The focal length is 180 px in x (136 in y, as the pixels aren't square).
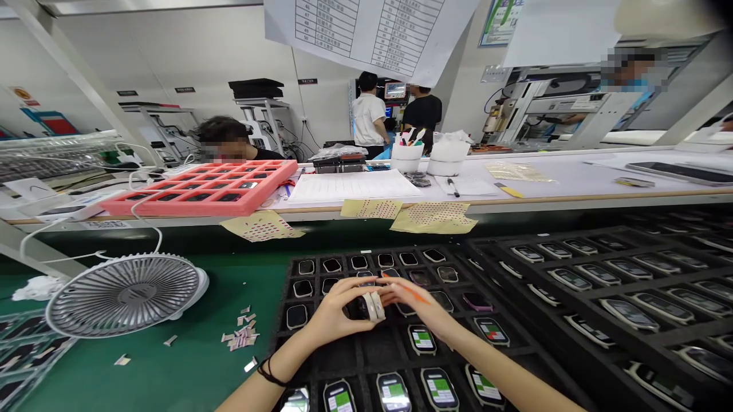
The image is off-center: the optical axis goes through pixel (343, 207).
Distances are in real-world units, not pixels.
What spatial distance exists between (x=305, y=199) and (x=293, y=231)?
0.119 metres

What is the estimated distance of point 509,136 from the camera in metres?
1.247

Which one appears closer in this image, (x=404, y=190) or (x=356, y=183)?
(x=404, y=190)

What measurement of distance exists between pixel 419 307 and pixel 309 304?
0.756 ft

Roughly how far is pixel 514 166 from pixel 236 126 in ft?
3.948

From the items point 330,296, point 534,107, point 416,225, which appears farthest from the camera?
point 534,107

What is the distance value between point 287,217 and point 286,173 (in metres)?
0.211

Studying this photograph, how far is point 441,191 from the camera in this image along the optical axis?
41.6cm

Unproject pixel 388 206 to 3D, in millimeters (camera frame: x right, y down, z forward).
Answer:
(94, -3, 380)

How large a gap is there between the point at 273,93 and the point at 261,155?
1419 millimetres

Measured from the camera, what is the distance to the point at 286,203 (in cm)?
40.3

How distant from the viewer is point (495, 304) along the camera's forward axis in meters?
0.356

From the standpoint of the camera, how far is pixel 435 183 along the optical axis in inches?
18.58

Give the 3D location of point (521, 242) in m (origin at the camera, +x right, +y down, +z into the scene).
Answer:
(0.431, 0.114, 0.440)

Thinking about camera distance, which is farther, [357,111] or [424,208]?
[357,111]

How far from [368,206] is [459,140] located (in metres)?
0.332

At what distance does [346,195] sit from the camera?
0.419m

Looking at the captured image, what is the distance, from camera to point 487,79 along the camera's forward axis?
2246 mm

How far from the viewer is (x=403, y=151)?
0.528 m

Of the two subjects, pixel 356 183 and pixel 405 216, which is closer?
pixel 405 216

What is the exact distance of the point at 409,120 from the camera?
185.5 centimetres

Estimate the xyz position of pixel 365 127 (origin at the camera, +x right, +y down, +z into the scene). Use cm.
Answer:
(23.5, -111.9, 193.5)

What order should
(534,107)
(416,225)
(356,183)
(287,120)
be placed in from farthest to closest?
(287,120), (534,107), (356,183), (416,225)
